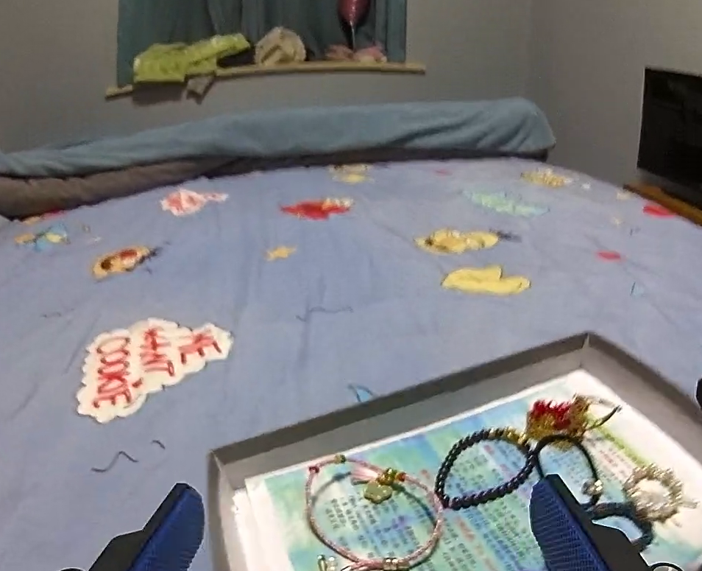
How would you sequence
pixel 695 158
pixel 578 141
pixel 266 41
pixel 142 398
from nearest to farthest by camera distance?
1. pixel 142 398
2. pixel 695 158
3. pixel 578 141
4. pixel 266 41

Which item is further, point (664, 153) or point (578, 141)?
point (578, 141)

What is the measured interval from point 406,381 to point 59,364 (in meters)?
0.335

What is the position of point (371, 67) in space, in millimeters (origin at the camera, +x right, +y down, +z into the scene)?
(98, -1163, 2208)

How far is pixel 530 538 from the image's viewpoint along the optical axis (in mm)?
199

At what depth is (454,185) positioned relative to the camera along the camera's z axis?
92.8cm

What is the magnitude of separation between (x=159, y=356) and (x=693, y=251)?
2.613 feet

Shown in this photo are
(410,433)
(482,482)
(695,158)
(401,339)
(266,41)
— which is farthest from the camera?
(266,41)

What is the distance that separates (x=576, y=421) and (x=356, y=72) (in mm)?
2283

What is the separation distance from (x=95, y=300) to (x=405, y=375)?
40.3 cm

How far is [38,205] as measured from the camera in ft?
3.107

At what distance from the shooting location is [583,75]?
192.4 centimetres

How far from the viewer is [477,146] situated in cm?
121.6

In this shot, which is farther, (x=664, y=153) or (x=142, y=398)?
(x=664, y=153)

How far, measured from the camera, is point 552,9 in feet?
6.671

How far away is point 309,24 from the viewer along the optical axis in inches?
100.49

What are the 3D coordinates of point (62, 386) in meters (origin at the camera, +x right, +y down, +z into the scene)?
(-0.264, 0.080, 0.347)

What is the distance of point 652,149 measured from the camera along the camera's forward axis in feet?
4.749

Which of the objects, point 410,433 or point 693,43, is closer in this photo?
point 410,433

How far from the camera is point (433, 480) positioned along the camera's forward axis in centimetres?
24.6

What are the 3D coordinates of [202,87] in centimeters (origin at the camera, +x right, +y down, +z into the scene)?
(-71.8, -99.2, 199.7)

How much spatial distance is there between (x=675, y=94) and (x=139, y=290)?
1796 mm

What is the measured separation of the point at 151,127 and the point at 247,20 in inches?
37.71
